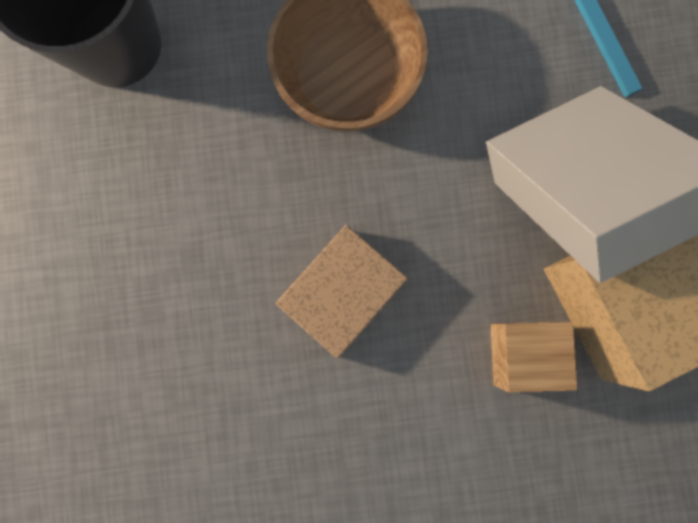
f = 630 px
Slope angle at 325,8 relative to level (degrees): 61
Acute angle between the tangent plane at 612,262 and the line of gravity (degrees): 45
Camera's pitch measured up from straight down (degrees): 5
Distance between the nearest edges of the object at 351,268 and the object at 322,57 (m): 0.053
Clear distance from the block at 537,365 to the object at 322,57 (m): 0.131
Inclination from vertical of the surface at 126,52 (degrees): 9
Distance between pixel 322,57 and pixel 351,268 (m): 0.133
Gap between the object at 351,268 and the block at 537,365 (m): 0.057
